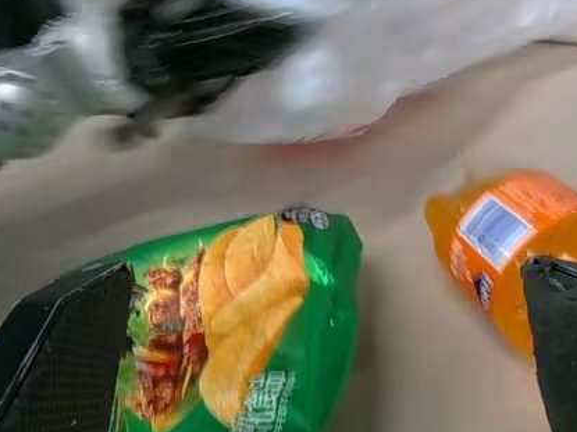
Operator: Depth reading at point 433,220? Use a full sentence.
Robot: The distance from the camera to point 433,220 is 0.229 m.
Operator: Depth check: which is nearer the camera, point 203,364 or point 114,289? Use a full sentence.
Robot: Out of point 203,364 and point 114,289, closest to the camera is point 114,289.
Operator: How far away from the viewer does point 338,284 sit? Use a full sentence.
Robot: From the lens, point 338,284 is about 0.199 m away.
